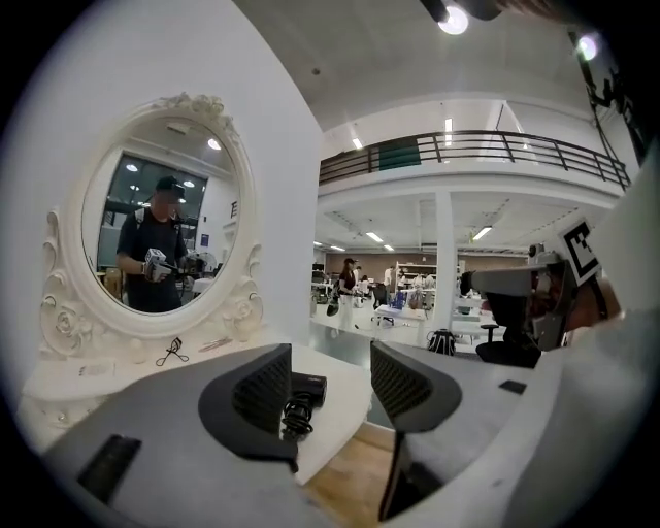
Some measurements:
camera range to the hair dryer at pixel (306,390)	29.3 cm
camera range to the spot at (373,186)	254.7 cm
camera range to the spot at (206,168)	37.1 cm
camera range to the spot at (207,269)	40.5 cm
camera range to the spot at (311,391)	29.3 cm
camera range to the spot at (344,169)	307.1 cm
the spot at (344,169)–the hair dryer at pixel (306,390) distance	367.4 cm
